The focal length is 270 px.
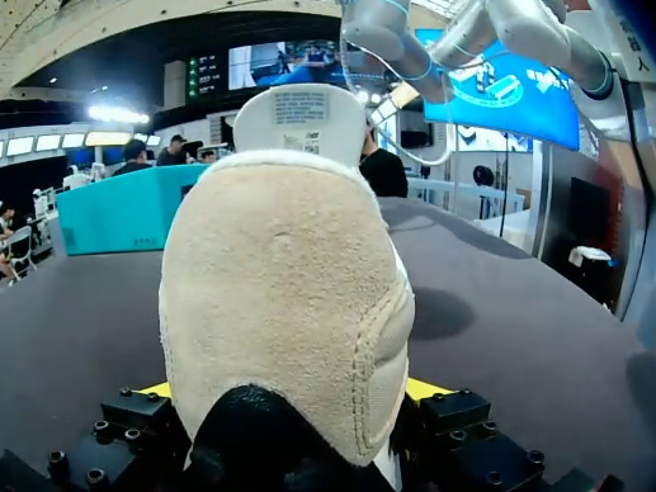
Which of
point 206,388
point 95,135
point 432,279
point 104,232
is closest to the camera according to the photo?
point 206,388

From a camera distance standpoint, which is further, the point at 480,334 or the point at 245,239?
the point at 480,334

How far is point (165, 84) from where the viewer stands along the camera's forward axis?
16.543 feet

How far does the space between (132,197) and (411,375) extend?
1.498 feet

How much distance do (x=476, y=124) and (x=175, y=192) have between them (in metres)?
1.571

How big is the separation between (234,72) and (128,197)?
6534mm

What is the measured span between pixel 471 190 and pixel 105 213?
2469 mm

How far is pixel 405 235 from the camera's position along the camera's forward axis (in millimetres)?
471

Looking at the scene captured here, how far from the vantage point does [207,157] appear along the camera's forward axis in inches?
134.84

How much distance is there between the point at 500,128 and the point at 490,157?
2.556 meters

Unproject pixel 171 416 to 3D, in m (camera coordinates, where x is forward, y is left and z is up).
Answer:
(0.063, 0.050, -0.055)

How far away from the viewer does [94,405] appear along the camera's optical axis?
0.094 meters

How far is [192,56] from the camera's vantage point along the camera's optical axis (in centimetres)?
482.6

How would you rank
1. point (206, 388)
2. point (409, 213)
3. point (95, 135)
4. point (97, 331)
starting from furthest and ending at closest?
point (95, 135) → point (409, 213) → point (97, 331) → point (206, 388)

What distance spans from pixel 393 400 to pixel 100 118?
24.492 ft

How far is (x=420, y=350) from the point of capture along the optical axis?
171 millimetres

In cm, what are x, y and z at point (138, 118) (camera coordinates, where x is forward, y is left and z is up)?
(508.0, 467.4, 349.1)

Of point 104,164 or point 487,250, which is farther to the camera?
point 104,164

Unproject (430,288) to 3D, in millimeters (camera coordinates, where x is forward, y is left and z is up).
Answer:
(266, -109, -42)

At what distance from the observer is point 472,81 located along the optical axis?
1.202 m

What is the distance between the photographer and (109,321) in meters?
0.182

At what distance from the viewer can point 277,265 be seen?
0.055 m

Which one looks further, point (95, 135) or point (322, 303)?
point (95, 135)
